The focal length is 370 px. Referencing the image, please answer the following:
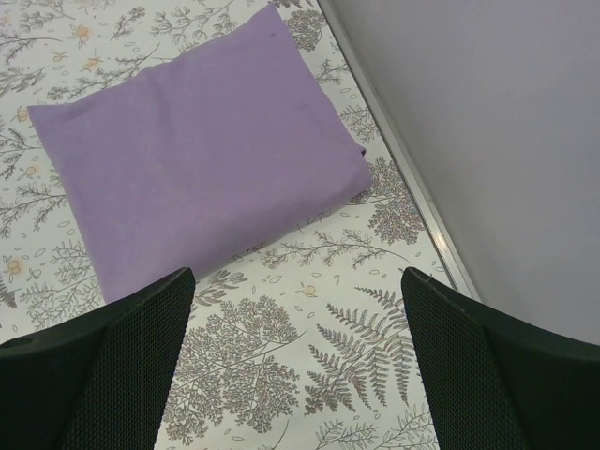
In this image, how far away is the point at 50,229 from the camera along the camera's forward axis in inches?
13.33

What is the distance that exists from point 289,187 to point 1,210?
0.903 ft

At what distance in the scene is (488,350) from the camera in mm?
81

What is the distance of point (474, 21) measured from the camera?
0.256 meters

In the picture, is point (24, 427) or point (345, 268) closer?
point (24, 427)

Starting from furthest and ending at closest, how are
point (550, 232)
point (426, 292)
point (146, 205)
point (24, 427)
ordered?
1. point (146, 205)
2. point (550, 232)
3. point (426, 292)
4. point (24, 427)

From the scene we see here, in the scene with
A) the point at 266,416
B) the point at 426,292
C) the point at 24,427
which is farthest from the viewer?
the point at 266,416

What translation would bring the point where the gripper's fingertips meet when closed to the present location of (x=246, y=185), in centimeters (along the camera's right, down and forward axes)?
(-4.5, -5.7, 17.0)

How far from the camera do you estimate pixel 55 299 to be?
31.9 centimetres

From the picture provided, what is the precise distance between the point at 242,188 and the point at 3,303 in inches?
9.13

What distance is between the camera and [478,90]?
27.4 centimetres

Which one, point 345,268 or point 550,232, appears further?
point 345,268

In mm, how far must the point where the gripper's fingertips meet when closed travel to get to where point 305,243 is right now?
186

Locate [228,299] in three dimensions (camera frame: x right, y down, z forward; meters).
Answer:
(-0.062, 0.061, 0.320)

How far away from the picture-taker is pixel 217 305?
0.318 meters

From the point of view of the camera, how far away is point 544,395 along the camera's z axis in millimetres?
63

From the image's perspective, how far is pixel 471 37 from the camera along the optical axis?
26.3cm

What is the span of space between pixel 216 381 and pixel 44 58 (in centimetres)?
38.8

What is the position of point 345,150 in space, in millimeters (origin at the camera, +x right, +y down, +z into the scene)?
(40, -69, 325)

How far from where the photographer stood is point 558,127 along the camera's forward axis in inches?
8.69

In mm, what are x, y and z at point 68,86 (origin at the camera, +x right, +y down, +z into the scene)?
(-246, -151, 387)

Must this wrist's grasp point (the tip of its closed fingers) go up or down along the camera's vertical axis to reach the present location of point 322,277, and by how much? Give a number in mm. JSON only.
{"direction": "down", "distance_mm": 23}

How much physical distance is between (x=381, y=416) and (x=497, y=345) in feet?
0.816

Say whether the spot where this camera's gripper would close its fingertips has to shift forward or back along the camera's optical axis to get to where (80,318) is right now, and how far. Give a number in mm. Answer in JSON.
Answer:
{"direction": "back", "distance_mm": 56}

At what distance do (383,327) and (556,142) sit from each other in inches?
7.26

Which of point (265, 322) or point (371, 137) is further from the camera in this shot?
point (371, 137)

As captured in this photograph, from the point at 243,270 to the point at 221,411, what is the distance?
11.5cm
